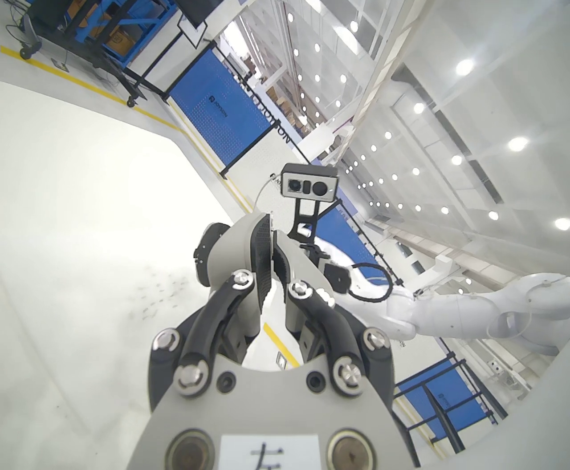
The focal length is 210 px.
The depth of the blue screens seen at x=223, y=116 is 318.5 cm.
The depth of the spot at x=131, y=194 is 37.6 cm.
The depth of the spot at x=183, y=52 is 284.1 cm.
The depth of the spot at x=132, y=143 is 46.9 cm.
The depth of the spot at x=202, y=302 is 36.9 cm.
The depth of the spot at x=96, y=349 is 20.1 cm.
